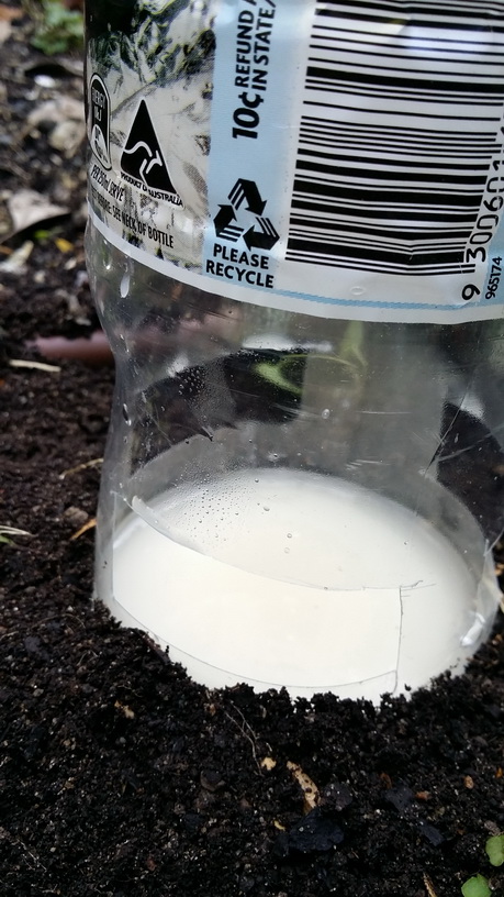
What's larger, the white liquid near [293, 585] or the small twig near [245, 733]?
A: the small twig
B: the white liquid
-> B: the white liquid
What is the true 3D distance from the small twig near [245, 733] to the wood chip near [304, 786]?
-> 1.2cm
